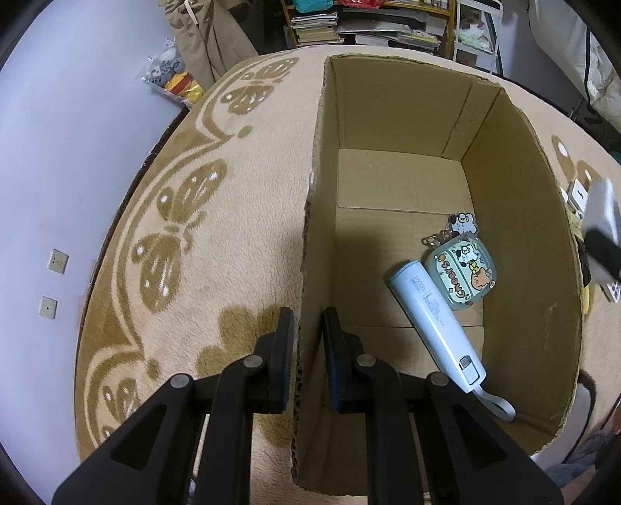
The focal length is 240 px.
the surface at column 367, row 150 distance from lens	22.0 cm
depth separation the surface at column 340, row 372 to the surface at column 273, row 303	12.0 cm
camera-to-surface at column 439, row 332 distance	13.8 cm
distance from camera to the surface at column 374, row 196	20.3 cm
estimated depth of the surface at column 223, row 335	19.2 cm
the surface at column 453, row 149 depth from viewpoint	19.0 cm
